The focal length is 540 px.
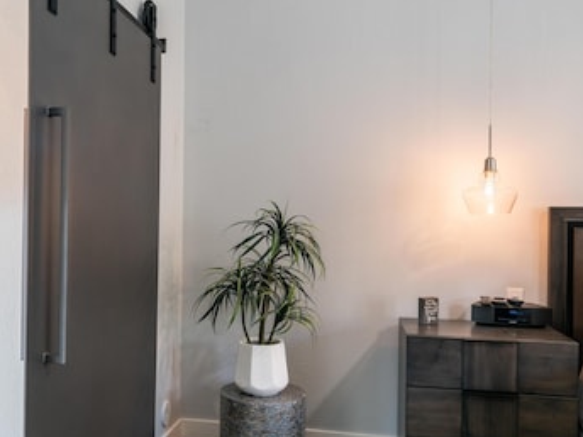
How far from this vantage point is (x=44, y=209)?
1.46 m

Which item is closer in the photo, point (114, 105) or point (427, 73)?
point (114, 105)

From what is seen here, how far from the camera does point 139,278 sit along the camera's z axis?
2438 millimetres

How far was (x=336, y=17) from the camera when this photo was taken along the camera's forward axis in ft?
10.4

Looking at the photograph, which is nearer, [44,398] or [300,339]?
[44,398]

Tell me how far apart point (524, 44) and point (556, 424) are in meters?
1.91

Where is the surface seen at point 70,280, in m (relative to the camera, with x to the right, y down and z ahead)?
(-0.74, 0.21, 1.75)

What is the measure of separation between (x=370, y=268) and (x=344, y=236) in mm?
228

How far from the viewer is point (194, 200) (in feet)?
10.6

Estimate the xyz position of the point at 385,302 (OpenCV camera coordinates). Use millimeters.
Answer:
(513, 469, 3128)

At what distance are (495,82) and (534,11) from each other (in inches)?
16.3

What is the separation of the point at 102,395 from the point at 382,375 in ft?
5.41

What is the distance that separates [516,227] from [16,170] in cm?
252

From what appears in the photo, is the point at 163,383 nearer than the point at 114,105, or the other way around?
the point at 114,105

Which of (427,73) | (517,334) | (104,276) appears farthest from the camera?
(427,73)

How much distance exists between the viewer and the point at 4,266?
1.66 metres

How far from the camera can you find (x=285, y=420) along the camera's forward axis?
2545 millimetres

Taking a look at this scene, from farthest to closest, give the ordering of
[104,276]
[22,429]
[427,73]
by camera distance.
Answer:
1. [427,73]
2. [104,276]
3. [22,429]

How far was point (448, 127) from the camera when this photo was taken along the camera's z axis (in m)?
3.11

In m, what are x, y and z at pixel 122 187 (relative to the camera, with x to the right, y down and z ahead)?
(-0.71, -0.13, 2.23)

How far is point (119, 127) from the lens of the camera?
2.18m

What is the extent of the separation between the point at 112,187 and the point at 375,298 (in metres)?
1.66

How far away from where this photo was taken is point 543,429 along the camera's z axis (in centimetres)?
251
